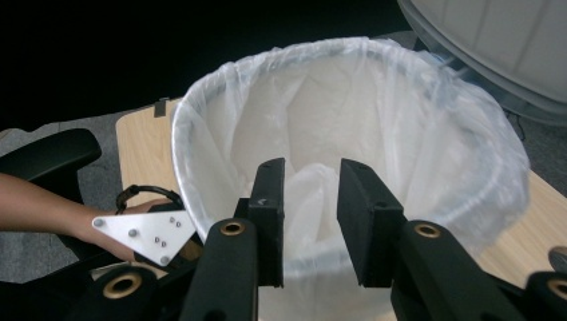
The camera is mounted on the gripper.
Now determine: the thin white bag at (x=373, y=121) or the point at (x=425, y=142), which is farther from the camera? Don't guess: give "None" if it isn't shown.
the thin white bag at (x=373, y=121)
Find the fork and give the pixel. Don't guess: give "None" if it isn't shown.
None
